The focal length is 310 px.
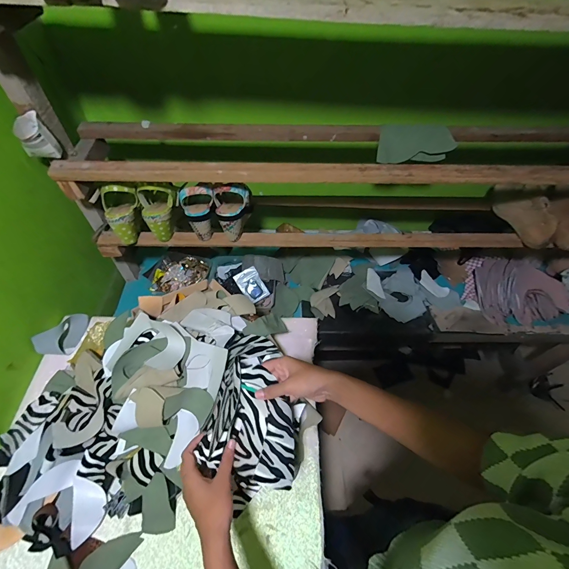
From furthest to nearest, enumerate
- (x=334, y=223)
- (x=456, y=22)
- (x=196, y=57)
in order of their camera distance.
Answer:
(x=334, y=223), (x=196, y=57), (x=456, y=22)

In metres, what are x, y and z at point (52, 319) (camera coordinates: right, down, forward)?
(-0.552, 0.085, 0.735)

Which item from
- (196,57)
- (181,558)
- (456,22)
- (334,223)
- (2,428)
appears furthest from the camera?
(334,223)

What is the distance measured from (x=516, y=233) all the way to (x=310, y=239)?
560 millimetres

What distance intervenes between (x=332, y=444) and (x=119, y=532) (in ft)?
3.062

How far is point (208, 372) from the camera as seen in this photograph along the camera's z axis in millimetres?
542

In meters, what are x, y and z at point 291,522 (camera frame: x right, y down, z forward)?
(0.013, 0.420, 0.546)

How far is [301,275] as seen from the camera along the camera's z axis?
1.029 m

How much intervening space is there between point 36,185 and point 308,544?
893 millimetres

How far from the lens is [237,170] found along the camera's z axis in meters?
0.635

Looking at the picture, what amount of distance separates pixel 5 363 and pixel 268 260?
2.182 feet

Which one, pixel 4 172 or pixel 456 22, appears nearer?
pixel 456 22

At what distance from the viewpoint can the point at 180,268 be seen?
0.948 metres

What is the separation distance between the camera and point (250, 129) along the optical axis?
28.45 inches

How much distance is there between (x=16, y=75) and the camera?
0.548m

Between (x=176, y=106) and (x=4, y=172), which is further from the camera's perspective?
(x=176, y=106)

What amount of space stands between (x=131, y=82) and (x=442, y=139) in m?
0.805

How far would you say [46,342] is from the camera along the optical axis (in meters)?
0.679

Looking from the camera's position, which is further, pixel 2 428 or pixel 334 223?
pixel 334 223

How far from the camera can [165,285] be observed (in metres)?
0.924

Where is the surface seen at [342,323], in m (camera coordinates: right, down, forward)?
(0.174, 0.119, 0.932)

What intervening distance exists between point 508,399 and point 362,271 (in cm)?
106.6

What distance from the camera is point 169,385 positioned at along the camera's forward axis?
54.1 centimetres
